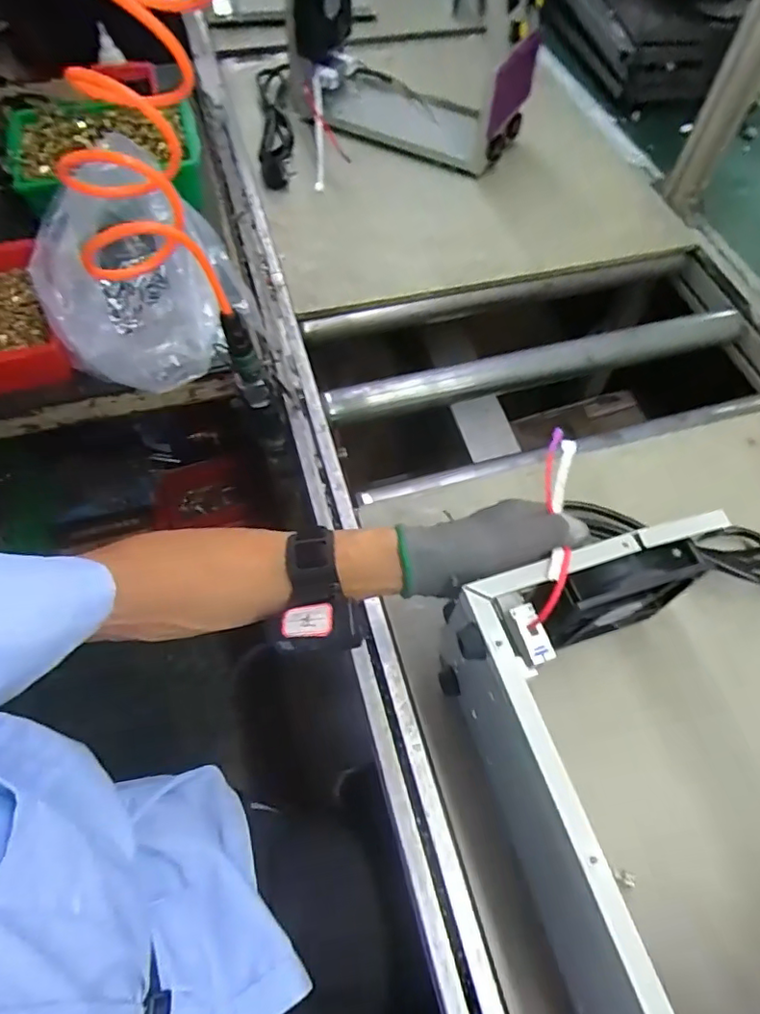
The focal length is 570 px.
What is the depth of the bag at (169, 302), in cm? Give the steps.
Endpoints: (34, 290), (247, 290)
True size ≈ 24.7 cm
Size in pixels = 247 − 34 = 213 px
Depth = focal length × true size / size in pixels = 570 × 24.7 / 213 = 66.1 cm
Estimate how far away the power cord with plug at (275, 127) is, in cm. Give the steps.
Endpoints: (275, 66), (277, 191)
True size ≈ 20.2 cm
Size in pixels = √((277 − 275)² + (191 − 66)²) = 125 px
Depth = focal length × true size / size in pixels = 570 × 20.2 / 125 = 92.1 cm
